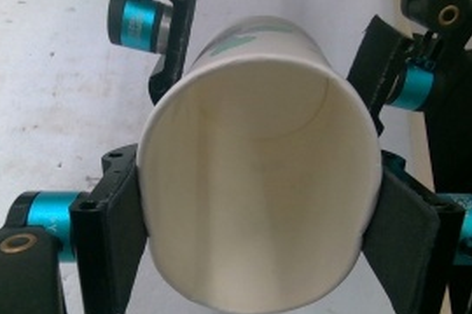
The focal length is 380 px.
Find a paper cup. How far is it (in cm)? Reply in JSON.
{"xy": [259, 147], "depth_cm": 13.6}
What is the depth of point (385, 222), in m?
0.09
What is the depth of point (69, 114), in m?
0.21
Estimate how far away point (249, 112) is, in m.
0.13
